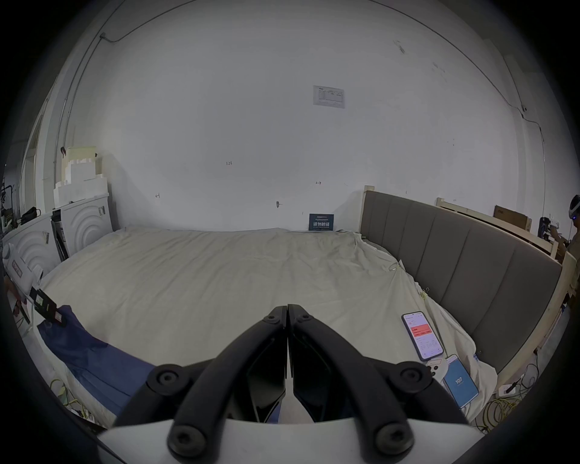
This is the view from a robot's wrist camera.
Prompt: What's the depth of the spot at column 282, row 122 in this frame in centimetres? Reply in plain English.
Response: Looks like 98.2 cm.

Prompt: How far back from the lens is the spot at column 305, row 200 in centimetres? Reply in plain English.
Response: 115.0 cm.

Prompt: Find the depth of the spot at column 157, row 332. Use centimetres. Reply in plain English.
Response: That's 31.0 cm.

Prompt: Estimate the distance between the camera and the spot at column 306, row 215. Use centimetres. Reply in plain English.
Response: Around 118.3 cm.

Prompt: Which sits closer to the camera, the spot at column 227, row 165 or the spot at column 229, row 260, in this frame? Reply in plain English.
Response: The nearer one is the spot at column 229, row 260.

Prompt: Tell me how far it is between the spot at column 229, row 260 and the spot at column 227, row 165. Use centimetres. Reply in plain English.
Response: Looks like 68.7 cm.

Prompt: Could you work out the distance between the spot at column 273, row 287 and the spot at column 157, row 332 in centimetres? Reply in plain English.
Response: Straight line: 39.2 cm.

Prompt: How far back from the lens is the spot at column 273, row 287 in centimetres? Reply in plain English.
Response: I'd estimate 55.6 cm.

